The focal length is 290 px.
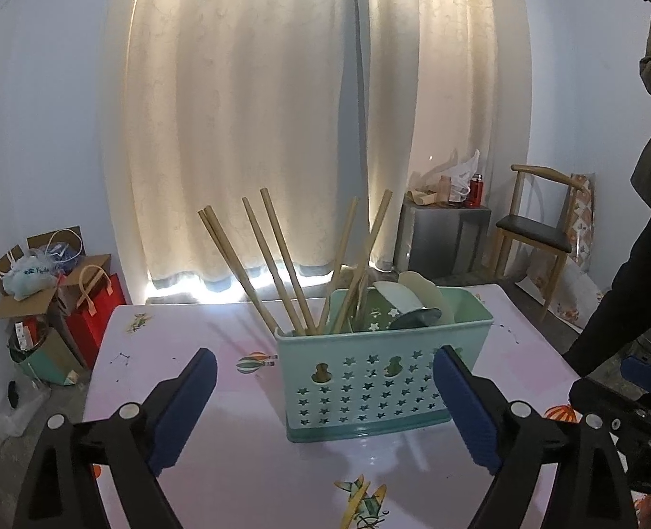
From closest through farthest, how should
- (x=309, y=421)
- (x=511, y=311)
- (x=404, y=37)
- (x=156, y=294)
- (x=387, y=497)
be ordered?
1. (x=387, y=497)
2. (x=309, y=421)
3. (x=511, y=311)
4. (x=404, y=37)
5. (x=156, y=294)

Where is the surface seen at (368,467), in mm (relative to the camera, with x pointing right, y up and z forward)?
(44, -205, 242)

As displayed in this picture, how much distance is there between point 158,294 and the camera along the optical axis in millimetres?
1424

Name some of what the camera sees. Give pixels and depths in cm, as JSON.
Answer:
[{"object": "pink bench", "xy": [253, 494], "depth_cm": 21.0}, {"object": "small airplane", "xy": [363, 506], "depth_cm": 20.1}, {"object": "mint-green basket", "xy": [372, 375], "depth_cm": 24.6}]

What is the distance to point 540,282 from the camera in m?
1.479

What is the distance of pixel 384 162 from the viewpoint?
54.03 inches

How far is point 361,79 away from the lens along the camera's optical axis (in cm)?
117.9

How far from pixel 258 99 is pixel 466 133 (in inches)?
46.21

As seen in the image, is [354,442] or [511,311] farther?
[511,311]

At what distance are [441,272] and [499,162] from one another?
31.13 inches

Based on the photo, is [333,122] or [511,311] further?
[333,122]

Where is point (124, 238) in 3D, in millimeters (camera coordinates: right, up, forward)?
(-956, 131, 1158)

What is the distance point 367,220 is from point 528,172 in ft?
3.259

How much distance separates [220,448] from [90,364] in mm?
1103

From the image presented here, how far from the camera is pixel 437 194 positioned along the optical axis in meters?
1.526

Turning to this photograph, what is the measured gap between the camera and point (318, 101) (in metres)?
1.183

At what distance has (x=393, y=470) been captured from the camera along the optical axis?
236mm

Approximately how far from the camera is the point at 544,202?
4.862 feet
